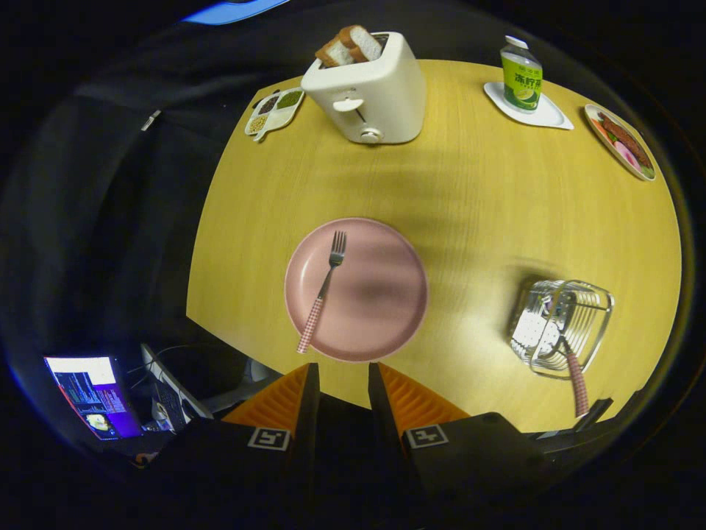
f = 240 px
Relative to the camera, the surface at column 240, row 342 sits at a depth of 414 mm.
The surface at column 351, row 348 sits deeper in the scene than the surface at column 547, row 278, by 81 mm.
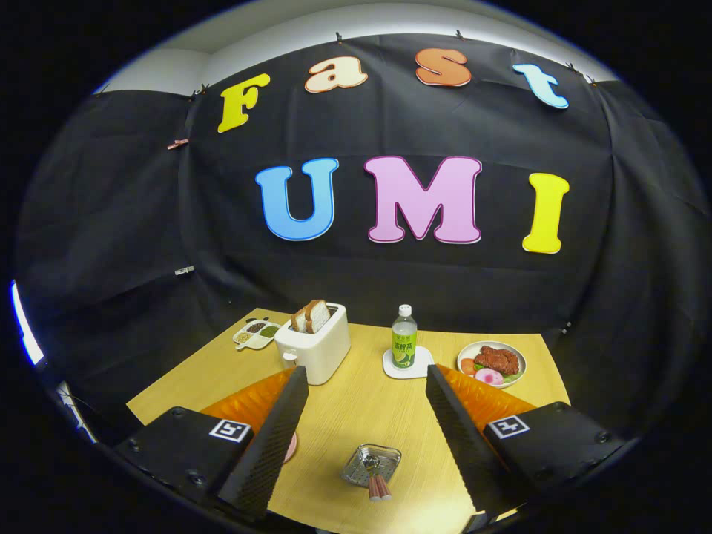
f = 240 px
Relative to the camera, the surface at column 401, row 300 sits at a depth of 839 mm.
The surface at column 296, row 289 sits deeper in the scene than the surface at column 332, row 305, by 245 mm.
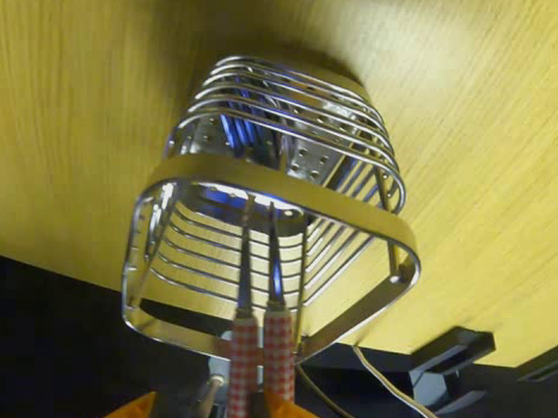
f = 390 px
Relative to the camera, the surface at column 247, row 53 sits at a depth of 157 mm.
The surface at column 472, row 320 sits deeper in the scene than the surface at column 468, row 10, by 168 mm.
